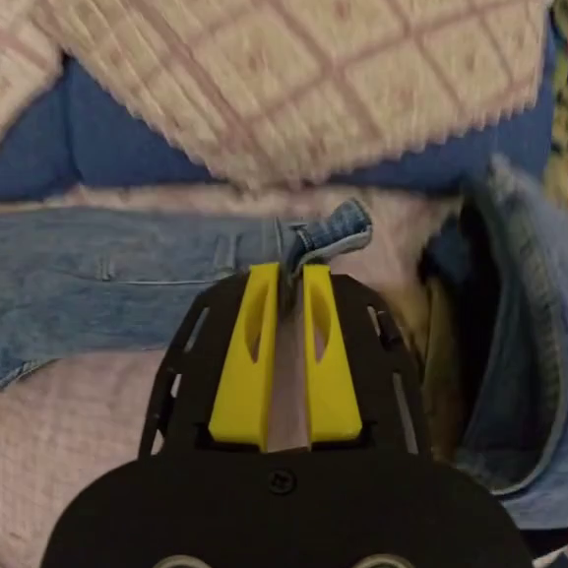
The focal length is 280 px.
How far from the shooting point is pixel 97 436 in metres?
0.245

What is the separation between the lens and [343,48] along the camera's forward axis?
1.060 ft

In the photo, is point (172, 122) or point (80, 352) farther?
point (172, 122)

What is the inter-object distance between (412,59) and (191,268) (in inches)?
18.79

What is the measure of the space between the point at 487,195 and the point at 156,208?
20.32 inches

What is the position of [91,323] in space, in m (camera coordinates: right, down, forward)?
(-0.254, 0.054, 0.315)

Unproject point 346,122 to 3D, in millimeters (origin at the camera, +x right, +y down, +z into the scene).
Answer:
(94, -247, 377)

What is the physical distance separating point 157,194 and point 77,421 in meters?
0.412

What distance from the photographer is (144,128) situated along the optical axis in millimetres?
391

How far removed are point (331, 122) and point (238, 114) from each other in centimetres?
14.3

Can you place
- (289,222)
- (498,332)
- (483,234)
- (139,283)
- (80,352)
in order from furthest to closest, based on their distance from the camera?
1. (289,222)
2. (139,283)
3. (80,352)
4. (483,234)
5. (498,332)

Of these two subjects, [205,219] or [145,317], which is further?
[205,219]

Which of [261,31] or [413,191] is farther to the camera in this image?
[413,191]

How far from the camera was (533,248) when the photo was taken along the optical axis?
16.5cm

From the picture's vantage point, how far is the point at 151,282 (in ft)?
1.179

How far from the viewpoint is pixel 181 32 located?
1.016ft

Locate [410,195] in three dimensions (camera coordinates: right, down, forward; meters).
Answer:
(0.258, -0.179, 0.511)

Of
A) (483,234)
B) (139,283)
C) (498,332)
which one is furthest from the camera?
(139,283)

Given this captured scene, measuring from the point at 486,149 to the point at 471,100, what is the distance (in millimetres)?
95

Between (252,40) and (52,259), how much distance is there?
0.477 m

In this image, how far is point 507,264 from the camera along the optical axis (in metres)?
0.191

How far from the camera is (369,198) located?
48.9cm

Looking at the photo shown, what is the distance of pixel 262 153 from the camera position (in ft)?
1.352
